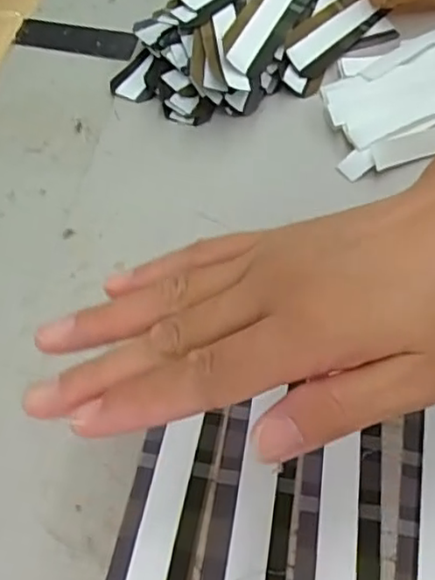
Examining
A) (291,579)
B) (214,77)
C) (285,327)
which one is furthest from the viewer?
(214,77)

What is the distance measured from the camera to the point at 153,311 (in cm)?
22.3

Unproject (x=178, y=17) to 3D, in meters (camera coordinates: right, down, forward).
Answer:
(-0.024, -0.170, 0.379)

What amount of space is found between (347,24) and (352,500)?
299 mm

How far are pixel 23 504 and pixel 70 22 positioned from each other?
33.0 centimetres

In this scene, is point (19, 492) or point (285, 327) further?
point (19, 492)

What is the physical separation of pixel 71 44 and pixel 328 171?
8.11 inches

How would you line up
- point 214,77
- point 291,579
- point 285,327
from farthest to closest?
point 214,77 > point 291,579 > point 285,327

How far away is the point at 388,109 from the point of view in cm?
35.8

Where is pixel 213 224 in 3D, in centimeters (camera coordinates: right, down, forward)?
(-0.2, -3.6, 33.9)

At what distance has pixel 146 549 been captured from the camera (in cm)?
26.2

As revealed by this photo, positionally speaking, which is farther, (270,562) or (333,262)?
(270,562)

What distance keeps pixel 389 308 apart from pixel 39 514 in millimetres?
166

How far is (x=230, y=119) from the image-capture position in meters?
0.38

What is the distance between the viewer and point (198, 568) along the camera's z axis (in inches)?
10.13

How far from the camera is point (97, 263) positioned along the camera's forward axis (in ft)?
1.09

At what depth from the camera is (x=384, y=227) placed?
0.717ft

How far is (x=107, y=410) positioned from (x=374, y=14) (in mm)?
338

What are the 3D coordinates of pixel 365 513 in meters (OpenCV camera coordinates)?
(0.059, 0.087, 0.262)

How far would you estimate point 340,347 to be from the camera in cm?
19.7

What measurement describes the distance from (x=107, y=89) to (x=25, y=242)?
12.0 centimetres

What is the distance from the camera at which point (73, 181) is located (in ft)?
1.20

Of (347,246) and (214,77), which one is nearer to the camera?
(347,246)
